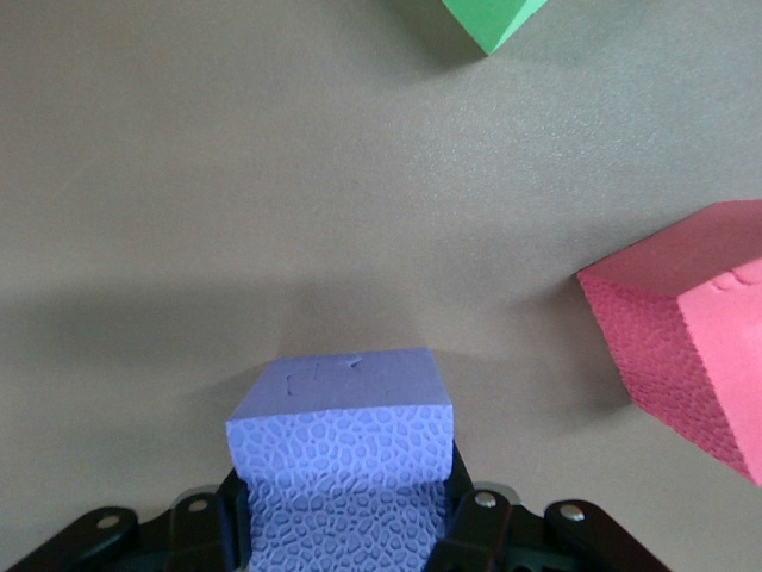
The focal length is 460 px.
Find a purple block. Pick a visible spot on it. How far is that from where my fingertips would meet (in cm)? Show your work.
Where the fingertips would meet: at (353, 455), depth ≈ 16.4 cm
Purple block: at (339, 440), depth ≈ 12.0 cm
Forward = object depth - fingertip depth = 12.0 - 16.4 = -4.4 cm
Right of the fingertips ≈ -0.1 cm
Down from the fingertips ≈ -2.0 cm
Total distance = sqrt(forward^2 + right^2 + down^2) = sqrt((-4.4)^2 + (-0.1)^2 + (-2.0)^2) = 4.8 cm
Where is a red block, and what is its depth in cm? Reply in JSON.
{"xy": [675, 300], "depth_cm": 11.9}
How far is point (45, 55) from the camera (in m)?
0.162
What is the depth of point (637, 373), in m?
0.165
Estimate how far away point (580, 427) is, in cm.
18.5
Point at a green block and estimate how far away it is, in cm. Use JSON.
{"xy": [491, 23], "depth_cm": 14.6}
